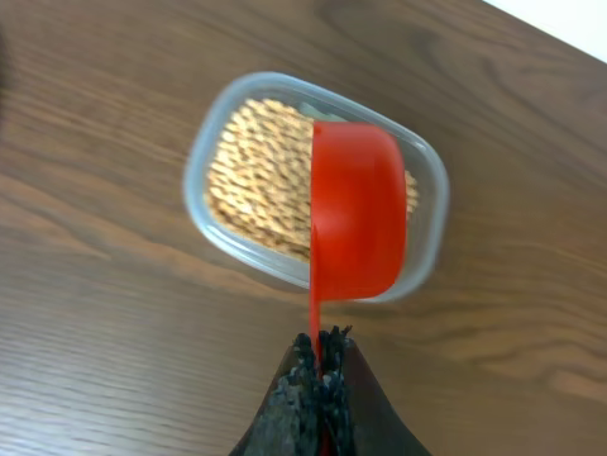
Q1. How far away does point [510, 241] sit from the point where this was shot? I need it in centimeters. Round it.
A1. Approx. 37 cm.

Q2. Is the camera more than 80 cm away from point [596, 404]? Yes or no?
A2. No.

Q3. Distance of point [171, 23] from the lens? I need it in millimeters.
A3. Approx. 321 mm.

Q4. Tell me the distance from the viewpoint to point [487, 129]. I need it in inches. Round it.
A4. Approx. 15 in.

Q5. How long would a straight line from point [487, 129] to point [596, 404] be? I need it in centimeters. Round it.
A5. Approx. 27 cm.

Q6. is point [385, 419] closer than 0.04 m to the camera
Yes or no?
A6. No.

